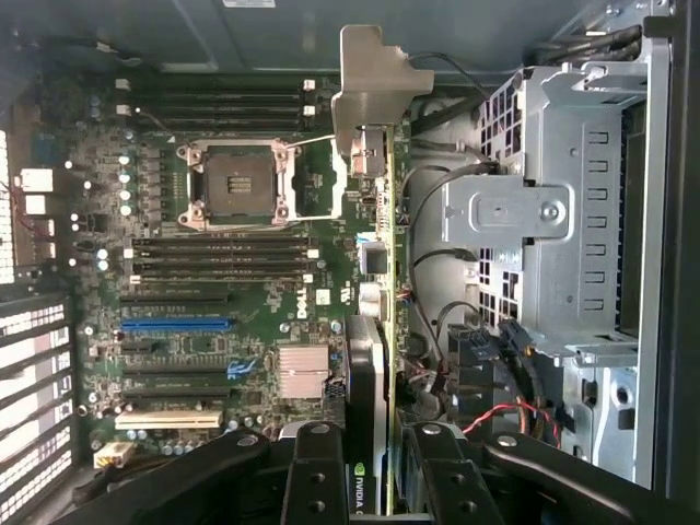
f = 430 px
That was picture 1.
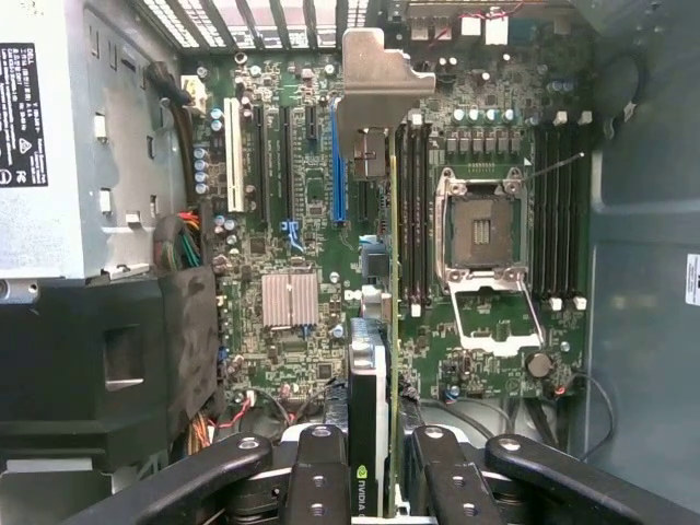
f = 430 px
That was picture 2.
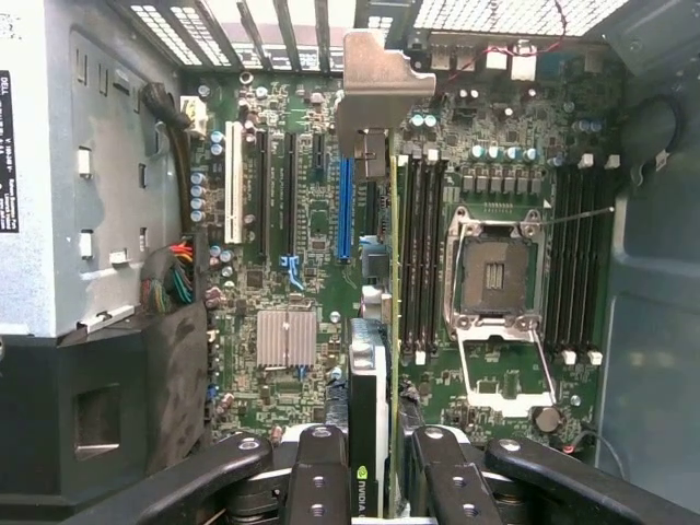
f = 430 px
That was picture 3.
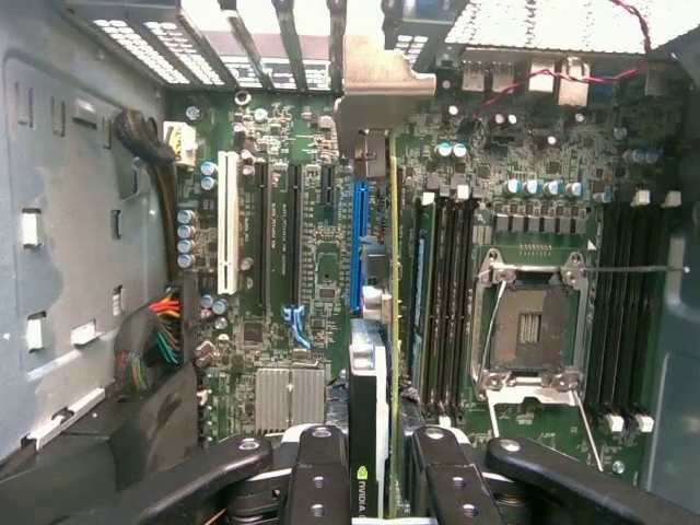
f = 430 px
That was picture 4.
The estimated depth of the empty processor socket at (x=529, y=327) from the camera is 285 millimetres.
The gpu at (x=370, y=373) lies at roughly 127 millimetres from the camera.
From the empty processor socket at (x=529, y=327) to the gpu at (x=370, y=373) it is 196 millimetres.
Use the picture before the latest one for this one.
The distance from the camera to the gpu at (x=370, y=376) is 126 millimetres.
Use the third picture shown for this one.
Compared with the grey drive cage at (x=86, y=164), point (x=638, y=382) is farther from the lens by 101 millimetres.
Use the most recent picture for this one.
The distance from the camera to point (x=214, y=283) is 274 millimetres.
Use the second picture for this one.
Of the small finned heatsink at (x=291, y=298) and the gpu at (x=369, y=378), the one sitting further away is the small finned heatsink.
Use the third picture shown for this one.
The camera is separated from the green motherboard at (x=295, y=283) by 311 millimetres.
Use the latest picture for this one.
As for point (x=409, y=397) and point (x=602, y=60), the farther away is point (x=602, y=60).
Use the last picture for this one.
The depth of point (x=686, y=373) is 269 millimetres.
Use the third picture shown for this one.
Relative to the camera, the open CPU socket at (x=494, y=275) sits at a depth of 330 millimetres.
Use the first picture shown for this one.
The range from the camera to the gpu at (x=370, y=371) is 129 millimetres.
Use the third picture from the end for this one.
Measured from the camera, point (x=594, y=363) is 353 millimetres away.
